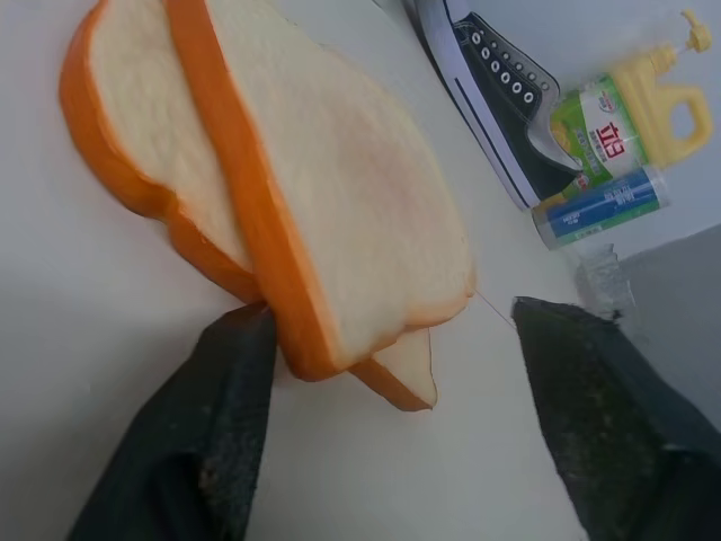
range to pixel (267, 121): 10.2 cm
pixel (691, 102) depth value: 49.3 cm
depth of the bread slice at (337, 214): 10.9 cm
the smaller slice at (148, 191) or pixel (412, 286) farther away: pixel (412, 286)
depth reading for pixel (353, 158): 13.1 cm
pixel (613, 195) z-depth: 51.0 cm
